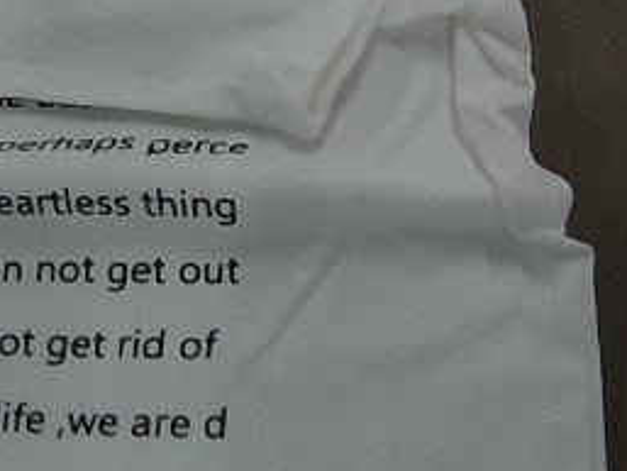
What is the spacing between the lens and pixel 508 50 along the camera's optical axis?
1.096 ft

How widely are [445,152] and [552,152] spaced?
0.03m

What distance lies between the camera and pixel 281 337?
33.1 cm

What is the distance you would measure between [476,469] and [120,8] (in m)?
0.18

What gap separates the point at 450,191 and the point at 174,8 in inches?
4.22

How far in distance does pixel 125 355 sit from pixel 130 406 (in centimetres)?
1.5

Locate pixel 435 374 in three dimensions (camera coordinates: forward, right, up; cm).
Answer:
(32.1, 3.4, -3.9)

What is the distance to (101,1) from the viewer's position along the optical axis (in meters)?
0.36

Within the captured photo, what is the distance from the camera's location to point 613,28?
1.100 feet

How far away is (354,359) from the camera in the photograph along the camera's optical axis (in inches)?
12.85

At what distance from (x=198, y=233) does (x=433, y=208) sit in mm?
70

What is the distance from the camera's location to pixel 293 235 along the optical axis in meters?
0.34

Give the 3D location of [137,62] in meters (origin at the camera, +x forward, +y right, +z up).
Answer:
(0.356, -0.056, 0.055)

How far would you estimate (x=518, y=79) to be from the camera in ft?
1.08

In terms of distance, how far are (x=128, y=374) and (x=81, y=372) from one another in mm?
14

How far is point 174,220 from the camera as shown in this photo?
13.29 inches

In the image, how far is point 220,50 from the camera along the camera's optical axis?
1.149ft

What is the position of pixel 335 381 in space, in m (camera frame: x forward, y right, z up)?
(0.326, 0.006, -0.041)
